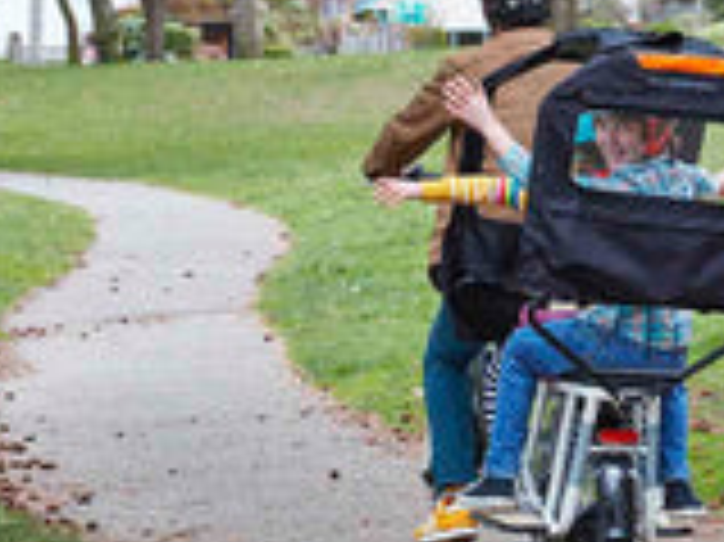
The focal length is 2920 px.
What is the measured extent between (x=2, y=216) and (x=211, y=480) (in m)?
19.3

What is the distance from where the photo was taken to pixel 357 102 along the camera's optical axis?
51608 mm

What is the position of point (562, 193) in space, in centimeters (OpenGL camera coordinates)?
(50, 19, -732)

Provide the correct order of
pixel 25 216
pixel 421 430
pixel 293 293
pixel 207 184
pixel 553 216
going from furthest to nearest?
1. pixel 207 184
2. pixel 25 216
3. pixel 293 293
4. pixel 421 430
5. pixel 553 216

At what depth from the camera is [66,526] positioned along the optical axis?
1072 cm

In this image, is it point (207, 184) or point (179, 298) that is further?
point (207, 184)

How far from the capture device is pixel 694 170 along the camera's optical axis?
7585mm

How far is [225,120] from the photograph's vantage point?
5055 cm

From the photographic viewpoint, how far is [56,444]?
43.7 ft

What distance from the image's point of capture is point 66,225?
29865 millimetres

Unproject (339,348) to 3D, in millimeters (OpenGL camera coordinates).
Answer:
(-134, -452, -17050)

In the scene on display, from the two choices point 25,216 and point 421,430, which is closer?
point 421,430

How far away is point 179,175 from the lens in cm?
4051

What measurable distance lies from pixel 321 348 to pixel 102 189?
67.7 feet

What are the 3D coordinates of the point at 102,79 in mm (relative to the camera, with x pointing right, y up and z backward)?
(-5169, 3808, -57971)

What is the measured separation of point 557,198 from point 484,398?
4.30ft

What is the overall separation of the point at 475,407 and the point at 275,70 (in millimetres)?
48452

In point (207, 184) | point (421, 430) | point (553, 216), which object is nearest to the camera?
point (553, 216)

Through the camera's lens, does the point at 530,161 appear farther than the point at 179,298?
No

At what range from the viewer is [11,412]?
14661 millimetres

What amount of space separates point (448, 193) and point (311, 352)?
9338 mm

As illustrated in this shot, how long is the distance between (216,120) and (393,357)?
3457 centimetres

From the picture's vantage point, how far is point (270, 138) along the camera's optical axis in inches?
1845
